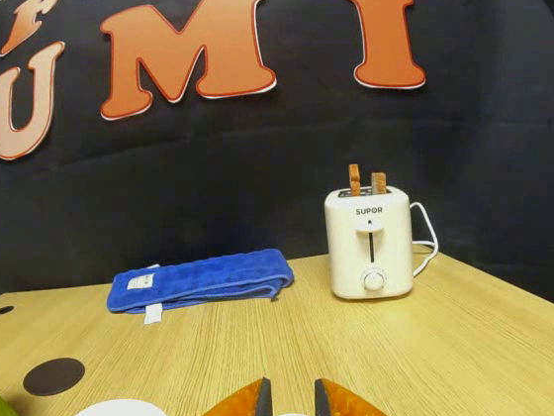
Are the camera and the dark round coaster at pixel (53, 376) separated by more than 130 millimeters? Yes.
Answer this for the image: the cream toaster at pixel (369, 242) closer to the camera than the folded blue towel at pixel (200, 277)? Yes.
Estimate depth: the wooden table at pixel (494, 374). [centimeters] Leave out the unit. 18.7
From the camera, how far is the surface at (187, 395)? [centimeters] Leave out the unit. 23.7
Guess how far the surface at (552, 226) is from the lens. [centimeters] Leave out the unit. 50.5
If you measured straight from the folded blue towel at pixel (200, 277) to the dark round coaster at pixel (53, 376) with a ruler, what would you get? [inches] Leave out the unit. 13.4
